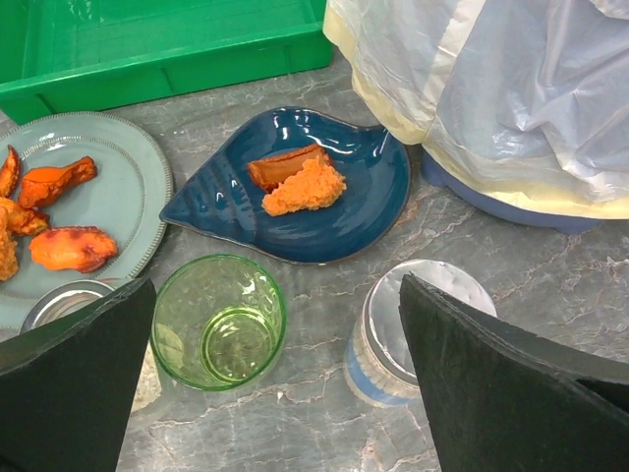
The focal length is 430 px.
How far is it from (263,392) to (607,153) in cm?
26.4

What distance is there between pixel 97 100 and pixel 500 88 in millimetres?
374

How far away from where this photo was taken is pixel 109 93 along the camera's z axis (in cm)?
41.0

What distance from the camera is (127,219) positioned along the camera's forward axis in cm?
36.8

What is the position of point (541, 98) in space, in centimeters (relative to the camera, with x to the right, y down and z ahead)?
(11.5, -7.0, 22.5)

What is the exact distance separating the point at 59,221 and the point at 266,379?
0.24 metres

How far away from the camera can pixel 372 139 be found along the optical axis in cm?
38.4

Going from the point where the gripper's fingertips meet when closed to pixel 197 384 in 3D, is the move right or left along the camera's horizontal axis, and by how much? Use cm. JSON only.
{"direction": "left", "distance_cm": 5.3}

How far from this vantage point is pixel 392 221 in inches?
13.60

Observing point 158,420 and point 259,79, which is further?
point 259,79

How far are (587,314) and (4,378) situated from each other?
0.39 m

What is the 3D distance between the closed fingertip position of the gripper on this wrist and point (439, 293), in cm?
5.5

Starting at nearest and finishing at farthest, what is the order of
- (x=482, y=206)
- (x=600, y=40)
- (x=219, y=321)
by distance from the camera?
1. (x=600, y=40)
2. (x=219, y=321)
3. (x=482, y=206)

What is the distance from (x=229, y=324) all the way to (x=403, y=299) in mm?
216

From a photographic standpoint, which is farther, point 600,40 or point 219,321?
point 219,321

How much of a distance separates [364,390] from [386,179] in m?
0.18

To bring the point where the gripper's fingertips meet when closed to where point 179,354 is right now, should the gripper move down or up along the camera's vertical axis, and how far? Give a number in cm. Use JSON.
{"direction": "down", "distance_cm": 6.3}

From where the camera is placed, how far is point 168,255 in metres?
0.36

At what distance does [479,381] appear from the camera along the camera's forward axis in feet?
0.31

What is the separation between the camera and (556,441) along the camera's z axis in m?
0.07

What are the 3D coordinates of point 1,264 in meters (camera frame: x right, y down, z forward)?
(-0.257, 0.023, 0.326)

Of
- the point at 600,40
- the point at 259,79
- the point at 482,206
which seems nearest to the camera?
the point at 600,40

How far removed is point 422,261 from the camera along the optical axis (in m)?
0.20

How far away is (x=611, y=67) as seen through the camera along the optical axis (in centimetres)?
19.5

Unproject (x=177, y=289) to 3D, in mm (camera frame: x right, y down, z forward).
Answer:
(-89, 35, 268)

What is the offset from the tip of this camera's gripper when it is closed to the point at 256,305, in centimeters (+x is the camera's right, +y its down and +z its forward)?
(-3.2, 3.7, 18.2)
